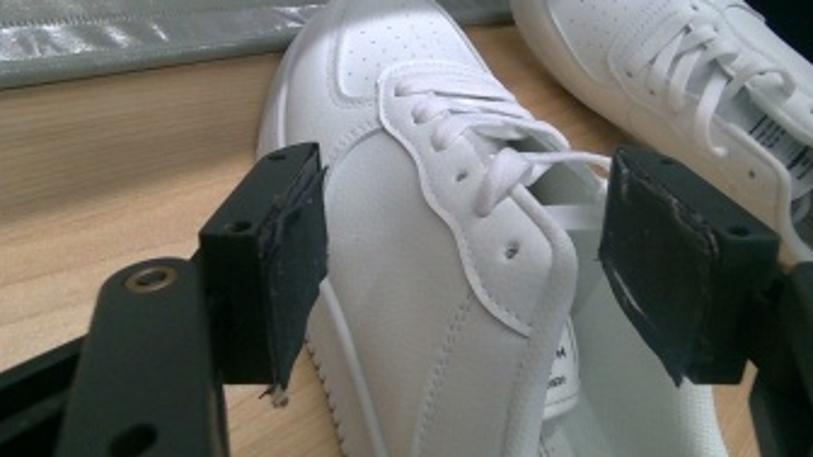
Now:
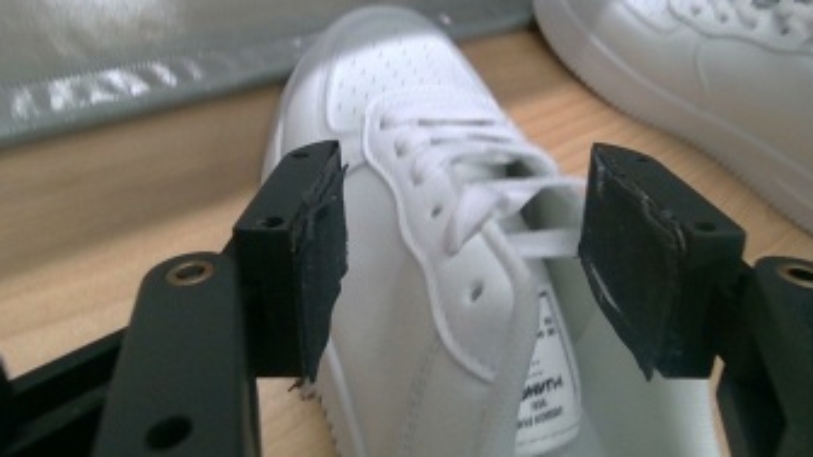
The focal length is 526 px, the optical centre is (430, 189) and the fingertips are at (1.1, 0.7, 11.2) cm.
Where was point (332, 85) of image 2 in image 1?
[342, 53]
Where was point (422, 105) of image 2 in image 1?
[435, 77]
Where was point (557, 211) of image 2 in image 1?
[572, 188]
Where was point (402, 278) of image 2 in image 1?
[424, 241]
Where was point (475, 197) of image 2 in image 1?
[508, 160]
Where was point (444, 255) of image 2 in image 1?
[473, 216]
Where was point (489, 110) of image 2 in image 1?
[498, 89]
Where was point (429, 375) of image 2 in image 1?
[459, 331]
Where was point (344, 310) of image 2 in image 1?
[355, 275]
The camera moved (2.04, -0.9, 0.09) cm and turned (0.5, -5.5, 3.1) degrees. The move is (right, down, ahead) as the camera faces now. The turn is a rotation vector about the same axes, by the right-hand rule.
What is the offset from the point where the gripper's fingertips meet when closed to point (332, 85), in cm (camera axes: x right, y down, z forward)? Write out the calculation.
In image 1: (342, 53)
Lens distortion: small
Corrected for the turn = (342, 53) rotated by (-0.5, 5.5, -3.1) degrees = (386, 63)
Parallax in x = 386 - 332 = 54 px
Pixels from centre = 386 - 430 = -44 px
Depth = (focal length * move right - pixels from centre * move ahead) / parallax = (526 * 2.04 - (-44) * 0.09) / 54 = (1073.04 - (-3.96)) / 54 = 1077 / 54 = 19.9 cm
Right of the camera = (x - centre x) * depth / focal length = (332 - 430) * 19.9 / 526 = -3.7 cm
Down from the camera = (y - centre y) * depth / focal length = (85 - 189) * 19.9 / 526 = -3.9 cm
From the fingertips = (right, down, depth) - fingertips = (-3.7, -3.9, 19.9) - (1.1, 0.7, 11.2) = (-4.8, -4.6, 8.7) cm
Between the fingers? no
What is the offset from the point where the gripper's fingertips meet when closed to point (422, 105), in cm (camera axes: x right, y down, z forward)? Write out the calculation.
In image 1: (435, 77)
Lens distortion: small
Corrected for the turn = (435, 77) rotated by (-0.5, 5.5, -3.1) degrees = (480, 80)
Parallax in x = 480 - 422 = 58 px
Pixels from centre = 480 - 430 = 50 px
Depth = (focal length * move right - pixels from centre * move ahead) / parallax = (526 * 2.04 - 50 * 0.09) / 58 = (1073.04 - 4.5) / 58 = 1068.54 / 58 = 18.4 cm
Right of the camera = (x - centre x) * depth / focal length = (422 - 430) * 18.4 / 526 = -0.3 cm
Down from the camera = (y - centre y) * depth / focal length = (105 - 189) * 18.4 / 526 = -2.9 cm
From the fingertips = (right, down, depth) - fingertips = (-0.3, -2.9, 18.4) - (1.1, 0.7, 11.2) = (-1.4, -3.6, 7.2) cm
Between the fingers? no
